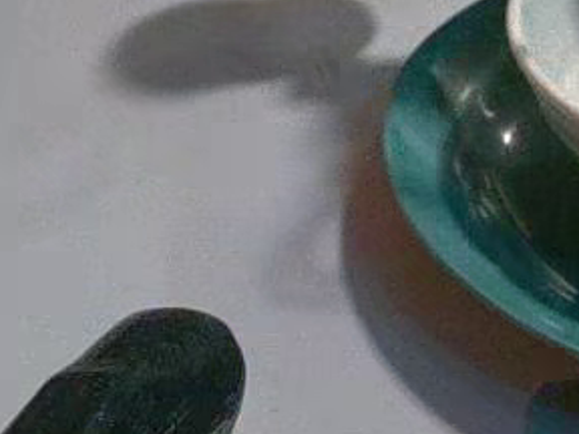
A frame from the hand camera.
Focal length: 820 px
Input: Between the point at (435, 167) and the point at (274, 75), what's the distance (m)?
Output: about 0.123 meters
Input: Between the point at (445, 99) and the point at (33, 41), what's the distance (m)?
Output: about 0.220 meters
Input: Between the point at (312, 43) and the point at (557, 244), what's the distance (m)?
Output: about 0.168 meters
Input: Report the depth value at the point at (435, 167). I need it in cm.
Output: about 25.1 centimeters
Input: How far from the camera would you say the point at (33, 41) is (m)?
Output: about 0.409 meters
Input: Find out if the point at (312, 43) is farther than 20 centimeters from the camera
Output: yep
